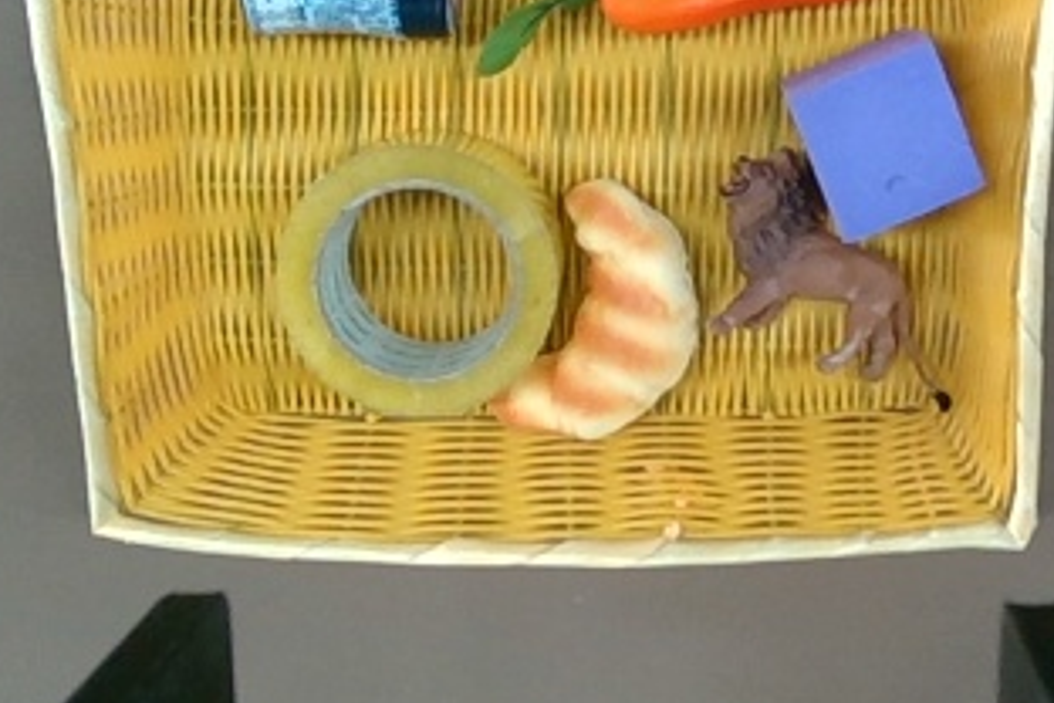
<question>Is the tape at (393, 373)'s width under 8 cm?</question>
<answer>no</answer>
<question>What is the distance between the camera and the tape at (393, 373)? Use centimeters. Roughly is fine. Just the number.</question>
<answer>53</answer>
<question>How far does the camera sit from the yellow wicker basket at (190, 126)? Use centimeters. Roughly is fine. Just the number.</question>
<answer>56</answer>
